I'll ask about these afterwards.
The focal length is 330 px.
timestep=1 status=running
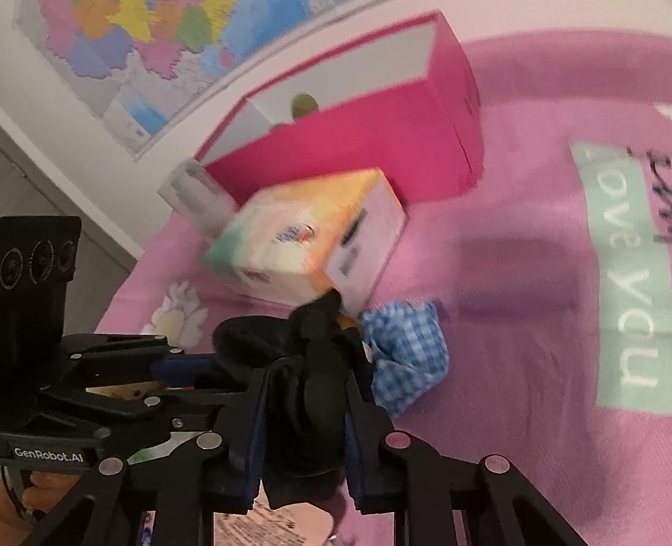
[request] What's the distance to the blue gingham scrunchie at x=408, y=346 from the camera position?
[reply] 14.6 centimetres
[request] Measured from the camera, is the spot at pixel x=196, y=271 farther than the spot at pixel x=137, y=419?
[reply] Yes
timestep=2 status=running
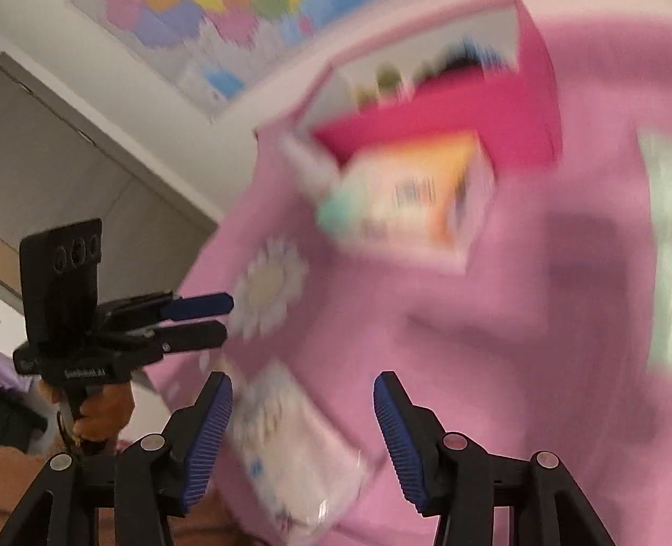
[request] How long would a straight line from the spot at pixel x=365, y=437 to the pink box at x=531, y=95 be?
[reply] 24.0 centimetres
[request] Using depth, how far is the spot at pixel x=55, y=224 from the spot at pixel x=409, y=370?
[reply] 155.8 centimetres
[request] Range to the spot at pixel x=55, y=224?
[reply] 104.8 centimetres
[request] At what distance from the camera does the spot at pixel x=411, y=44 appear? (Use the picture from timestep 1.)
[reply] 26.8 centimetres
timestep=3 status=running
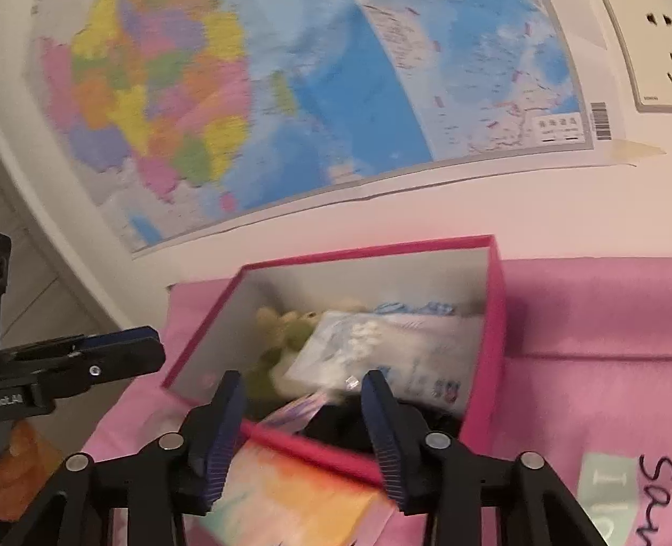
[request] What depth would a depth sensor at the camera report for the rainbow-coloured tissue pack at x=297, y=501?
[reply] 17.4 centimetres
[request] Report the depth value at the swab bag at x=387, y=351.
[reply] 23.3 centimetres
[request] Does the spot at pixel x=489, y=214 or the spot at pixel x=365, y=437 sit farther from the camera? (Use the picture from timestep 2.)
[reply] The spot at pixel x=489, y=214
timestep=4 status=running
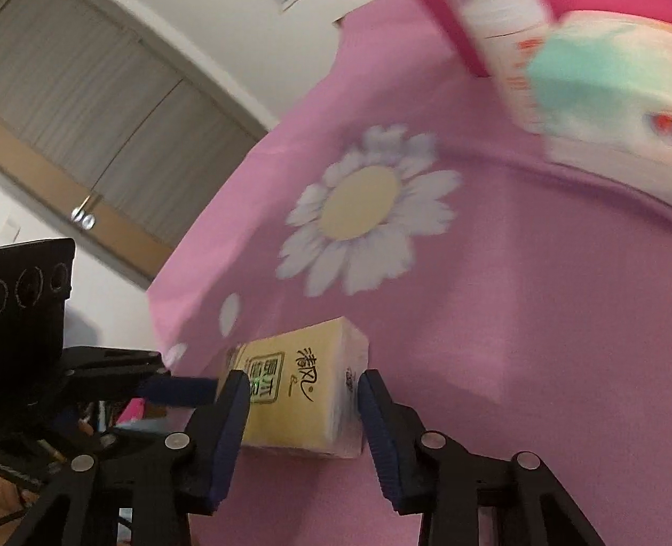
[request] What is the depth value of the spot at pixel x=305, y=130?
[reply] 33.1 centimetres
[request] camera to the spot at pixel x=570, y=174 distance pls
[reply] 10.8 centimetres
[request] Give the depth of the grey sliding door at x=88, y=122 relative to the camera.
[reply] 93.1 centimetres
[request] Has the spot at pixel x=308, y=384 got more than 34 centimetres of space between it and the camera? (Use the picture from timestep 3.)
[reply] No
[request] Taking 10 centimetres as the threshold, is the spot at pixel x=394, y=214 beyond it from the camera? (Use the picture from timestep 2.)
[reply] Yes
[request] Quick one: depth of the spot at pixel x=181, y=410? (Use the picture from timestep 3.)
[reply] 37.9 centimetres
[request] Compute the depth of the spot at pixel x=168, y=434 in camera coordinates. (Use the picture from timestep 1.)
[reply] 10.3 centimetres
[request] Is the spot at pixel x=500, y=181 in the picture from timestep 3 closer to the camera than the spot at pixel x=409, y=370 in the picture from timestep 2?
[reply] No
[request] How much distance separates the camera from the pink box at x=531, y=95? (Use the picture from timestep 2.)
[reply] 15.9 centimetres
